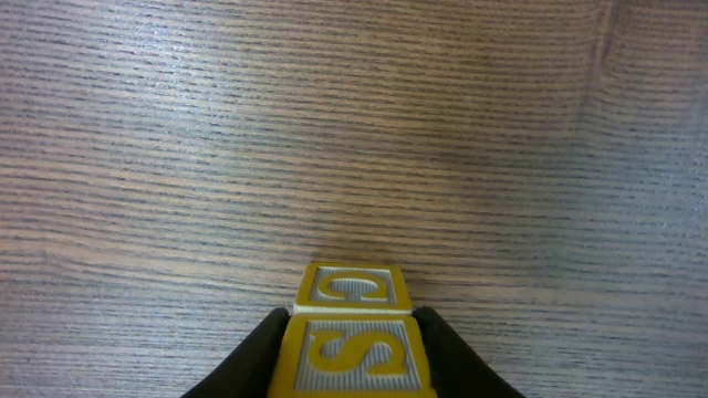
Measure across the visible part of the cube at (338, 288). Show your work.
Physical size ~ 2.9 cm
Endpoints: (300, 288), (406, 289)
Size in pixels = sqrt((406 - 300)**2 + (289 - 288)**2) = 106 px
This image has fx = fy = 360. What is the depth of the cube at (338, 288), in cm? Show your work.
Depth = focal length * physical size / size in pixels = 360 * 2.9 / 106 = 9.8 cm
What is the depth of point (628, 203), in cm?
11.3
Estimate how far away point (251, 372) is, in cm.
6.3
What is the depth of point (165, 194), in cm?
11.3
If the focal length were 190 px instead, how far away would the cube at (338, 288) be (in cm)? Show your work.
Depth = focal length * physical size / size in pixels = 190 * 2.9 / 106 = 5.2 cm
